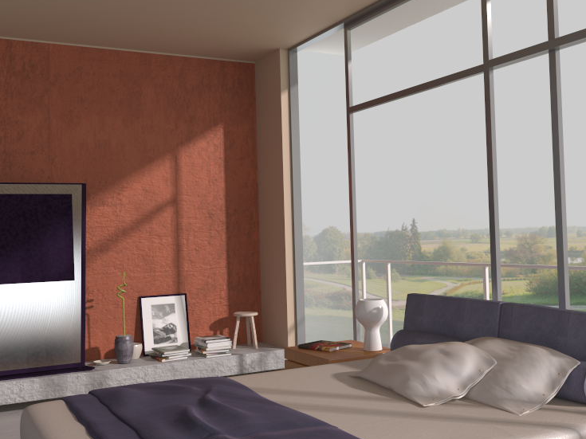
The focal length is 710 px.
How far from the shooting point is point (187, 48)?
6746 millimetres

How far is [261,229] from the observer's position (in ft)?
23.8

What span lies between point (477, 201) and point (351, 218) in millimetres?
17723

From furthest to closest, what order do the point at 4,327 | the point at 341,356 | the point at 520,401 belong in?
1. the point at 4,327
2. the point at 341,356
3. the point at 520,401

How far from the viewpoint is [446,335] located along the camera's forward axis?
4.14 metres

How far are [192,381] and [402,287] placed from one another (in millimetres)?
19978

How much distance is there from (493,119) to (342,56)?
20.0m

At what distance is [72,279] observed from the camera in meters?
5.98

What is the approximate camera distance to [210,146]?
706 centimetres

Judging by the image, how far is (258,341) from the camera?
7.23 meters

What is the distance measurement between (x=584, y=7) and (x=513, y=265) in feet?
65.0

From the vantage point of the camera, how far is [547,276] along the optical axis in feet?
73.3

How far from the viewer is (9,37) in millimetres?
6227

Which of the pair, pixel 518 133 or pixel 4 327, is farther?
pixel 518 133

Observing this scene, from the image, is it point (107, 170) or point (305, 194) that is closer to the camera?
point (107, 170)

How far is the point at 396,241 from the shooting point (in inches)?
919

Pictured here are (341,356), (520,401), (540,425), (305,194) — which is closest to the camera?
(540,425)

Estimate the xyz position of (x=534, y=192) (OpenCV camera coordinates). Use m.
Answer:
(7.72, -0.87, 22.44)

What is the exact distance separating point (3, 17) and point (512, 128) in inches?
764

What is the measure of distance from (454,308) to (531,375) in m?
0.98

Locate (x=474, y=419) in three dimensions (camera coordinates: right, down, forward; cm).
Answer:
(75, 83, 292)

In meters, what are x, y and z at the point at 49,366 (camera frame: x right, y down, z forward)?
(-2.00, 1.21, 5.84)

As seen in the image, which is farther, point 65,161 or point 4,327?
point 65,161
